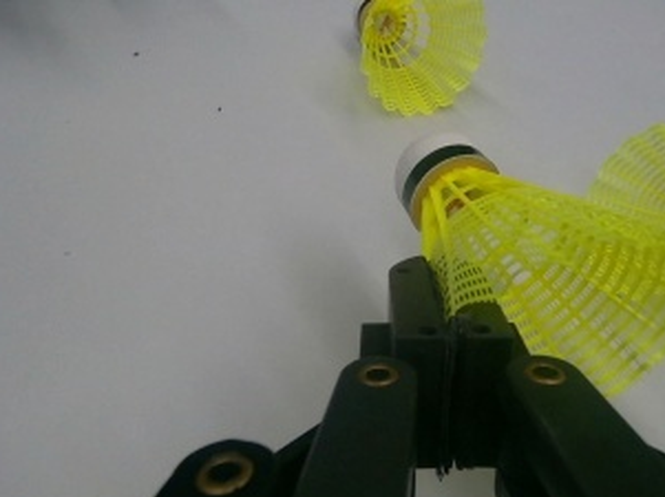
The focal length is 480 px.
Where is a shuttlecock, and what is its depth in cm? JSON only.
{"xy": [420, 36], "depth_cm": 25.3}
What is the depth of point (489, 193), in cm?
11.3
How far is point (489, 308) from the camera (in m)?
0.086
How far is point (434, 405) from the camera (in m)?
0.078
